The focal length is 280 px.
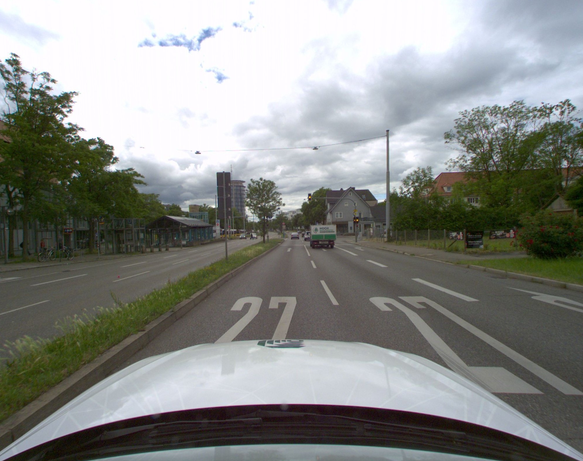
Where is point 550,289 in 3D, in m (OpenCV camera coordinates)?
(6.28, 1.43, 7.24)

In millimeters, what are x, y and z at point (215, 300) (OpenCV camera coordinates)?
(-1757, 1574, 6358)

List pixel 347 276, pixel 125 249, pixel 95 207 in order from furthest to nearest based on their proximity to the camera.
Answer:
pixel 125 249 > pixel 95 207 > pixel 347 276

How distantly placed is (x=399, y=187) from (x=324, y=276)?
23.5 metres

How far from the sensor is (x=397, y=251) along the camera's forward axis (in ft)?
63.8

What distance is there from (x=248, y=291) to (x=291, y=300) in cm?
153

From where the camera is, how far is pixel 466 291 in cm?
714

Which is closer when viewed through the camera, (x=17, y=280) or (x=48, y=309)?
(x=48, y=309)

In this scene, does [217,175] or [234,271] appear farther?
[217,175]

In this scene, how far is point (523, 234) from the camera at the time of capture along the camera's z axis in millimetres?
10764

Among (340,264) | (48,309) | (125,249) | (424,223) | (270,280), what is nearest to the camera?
(48,309)

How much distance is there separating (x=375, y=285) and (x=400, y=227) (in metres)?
23.2

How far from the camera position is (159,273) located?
12.2 meters

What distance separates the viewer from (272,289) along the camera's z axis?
754cm

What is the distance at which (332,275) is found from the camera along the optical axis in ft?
32.4

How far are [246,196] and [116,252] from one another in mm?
14374

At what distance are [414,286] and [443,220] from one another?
24.3 m

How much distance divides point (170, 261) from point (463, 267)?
1639 centimetres

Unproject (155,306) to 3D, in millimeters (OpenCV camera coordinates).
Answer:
(-2455, 1334, 4928)

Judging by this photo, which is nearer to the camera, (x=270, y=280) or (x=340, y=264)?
(x=270, y=280)

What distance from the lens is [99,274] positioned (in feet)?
41.9

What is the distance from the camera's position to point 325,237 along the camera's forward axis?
2465 cm

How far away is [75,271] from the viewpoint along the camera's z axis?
14.9 meters
